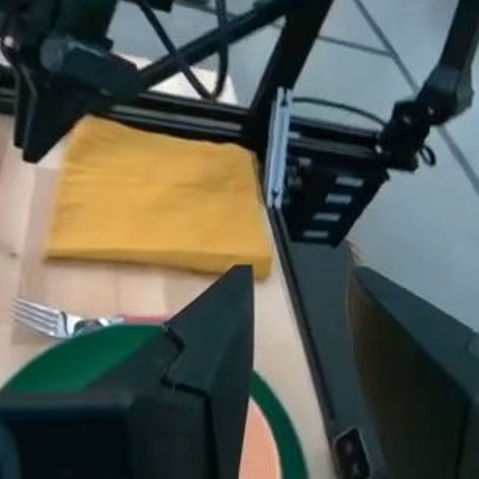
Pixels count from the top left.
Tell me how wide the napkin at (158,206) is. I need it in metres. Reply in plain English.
Looks like 0.246 metres.

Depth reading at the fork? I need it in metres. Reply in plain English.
About 0.487 metres from the camera.

